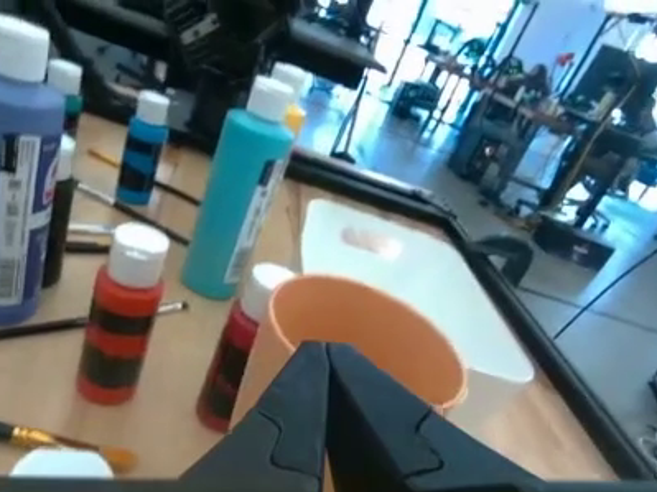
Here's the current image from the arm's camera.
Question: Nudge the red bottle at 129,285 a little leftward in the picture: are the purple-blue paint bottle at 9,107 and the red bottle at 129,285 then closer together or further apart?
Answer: closer together

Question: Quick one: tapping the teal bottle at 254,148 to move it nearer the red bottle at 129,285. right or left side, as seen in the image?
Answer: right

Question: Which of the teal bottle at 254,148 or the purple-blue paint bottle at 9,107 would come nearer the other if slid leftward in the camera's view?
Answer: the teal bottle

